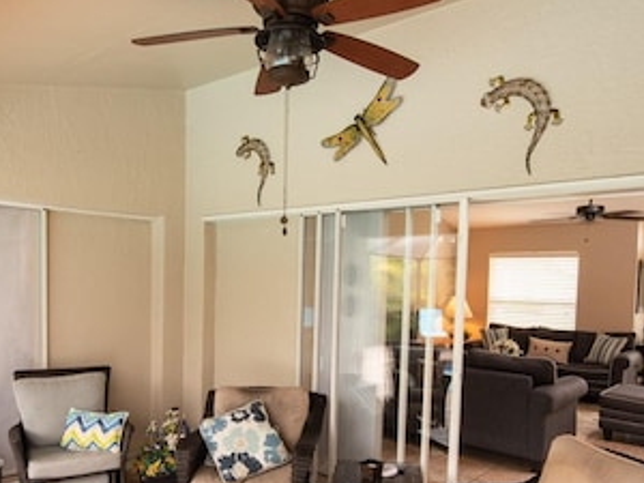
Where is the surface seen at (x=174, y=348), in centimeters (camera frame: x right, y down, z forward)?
(-130, 96, 484)

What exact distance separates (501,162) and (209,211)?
2.52 meters

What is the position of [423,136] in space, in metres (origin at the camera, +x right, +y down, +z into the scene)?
(0.62, -0.62, 3.54)

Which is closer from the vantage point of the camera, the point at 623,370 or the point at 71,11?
the point at 71,11

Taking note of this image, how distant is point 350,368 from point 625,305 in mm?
6202

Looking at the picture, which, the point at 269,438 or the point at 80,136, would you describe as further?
the point at 80,136

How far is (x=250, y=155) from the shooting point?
451cm

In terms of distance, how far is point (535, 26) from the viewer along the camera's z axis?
10.3 ft

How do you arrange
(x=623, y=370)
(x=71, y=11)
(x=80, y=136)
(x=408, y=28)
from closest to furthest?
(x=71, y=11) < (x=408, y=28) < (x=80, y=136) < (x=623, y=370)

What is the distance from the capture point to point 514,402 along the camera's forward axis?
4595 mm

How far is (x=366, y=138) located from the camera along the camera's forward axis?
3814mm

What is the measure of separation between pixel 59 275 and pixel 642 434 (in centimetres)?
549

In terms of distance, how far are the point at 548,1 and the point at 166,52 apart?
2322mm

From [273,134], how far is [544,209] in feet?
15.3

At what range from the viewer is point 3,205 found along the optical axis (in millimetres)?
4085

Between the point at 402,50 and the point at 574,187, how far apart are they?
1383mm

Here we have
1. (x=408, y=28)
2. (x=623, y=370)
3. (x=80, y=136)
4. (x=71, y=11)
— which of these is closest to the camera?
(x=71, y=11)

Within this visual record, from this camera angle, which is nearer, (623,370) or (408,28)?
(408,28)

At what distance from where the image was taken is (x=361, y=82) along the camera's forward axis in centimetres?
386

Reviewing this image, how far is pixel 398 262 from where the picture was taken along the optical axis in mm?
3746

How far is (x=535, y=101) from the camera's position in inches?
122

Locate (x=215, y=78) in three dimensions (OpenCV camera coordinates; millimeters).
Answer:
(-846, -1259, 4665)

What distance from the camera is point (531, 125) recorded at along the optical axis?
3.10 m
